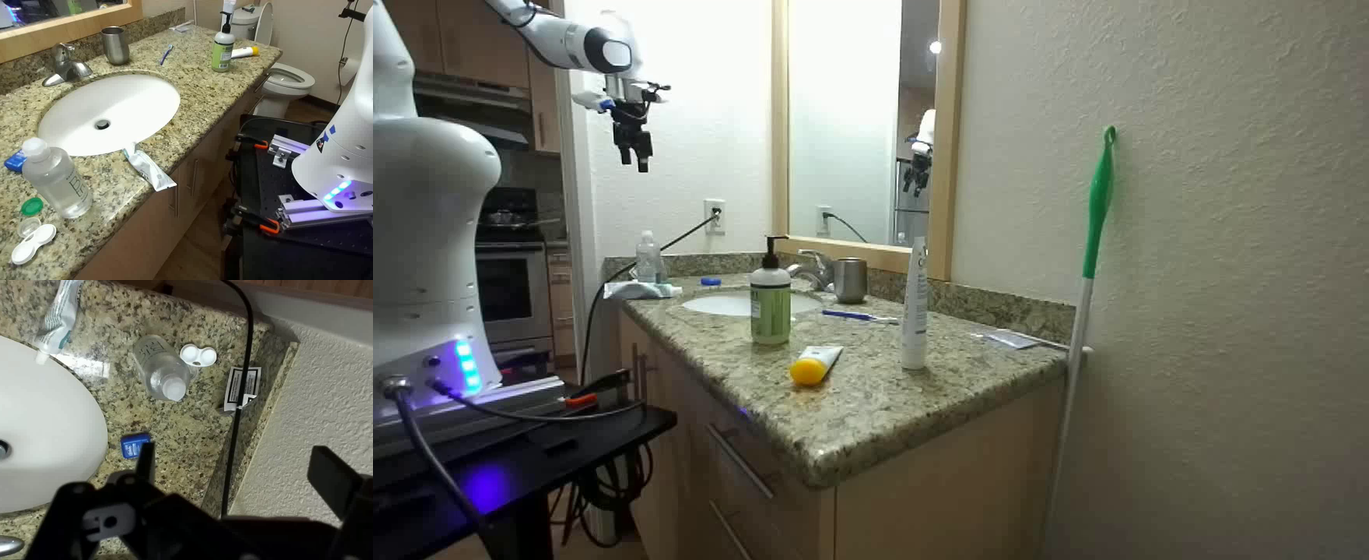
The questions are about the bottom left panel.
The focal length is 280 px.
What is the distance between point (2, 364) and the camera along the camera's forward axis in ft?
1.32

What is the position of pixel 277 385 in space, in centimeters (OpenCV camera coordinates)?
(14.4, -5.5, 45.7)

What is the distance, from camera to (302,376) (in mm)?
431

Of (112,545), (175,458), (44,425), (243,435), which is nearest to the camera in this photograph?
(44,425)

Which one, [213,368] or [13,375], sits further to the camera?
[213,368]

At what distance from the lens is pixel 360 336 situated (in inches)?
14.05

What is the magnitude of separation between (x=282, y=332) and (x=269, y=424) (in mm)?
152

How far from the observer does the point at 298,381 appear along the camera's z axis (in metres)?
0.44

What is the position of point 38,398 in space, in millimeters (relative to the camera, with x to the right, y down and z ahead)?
(-232, -34, 444)

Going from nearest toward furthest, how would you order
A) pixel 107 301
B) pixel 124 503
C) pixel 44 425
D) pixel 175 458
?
pixel 124 503 < pixel 107 301 < pixel 44 425 < pixel 175 458

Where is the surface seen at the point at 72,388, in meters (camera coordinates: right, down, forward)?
(-0.180, -0.049, 0.448)

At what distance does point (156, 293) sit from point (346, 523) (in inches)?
15.79

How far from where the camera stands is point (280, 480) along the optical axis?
46.6cm

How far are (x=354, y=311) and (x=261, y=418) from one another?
19.7cm

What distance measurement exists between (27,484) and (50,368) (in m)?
0.24

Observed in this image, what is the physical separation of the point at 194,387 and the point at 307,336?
19.2 centimetres

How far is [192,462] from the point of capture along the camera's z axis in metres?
0.58

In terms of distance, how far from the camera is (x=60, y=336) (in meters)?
0.38

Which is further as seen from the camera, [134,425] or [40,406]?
[134,425]

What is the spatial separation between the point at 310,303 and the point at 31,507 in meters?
0.60

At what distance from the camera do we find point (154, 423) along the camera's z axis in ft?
1.68

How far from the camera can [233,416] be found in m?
0.55

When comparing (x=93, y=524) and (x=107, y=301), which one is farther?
(x=107, y=301)
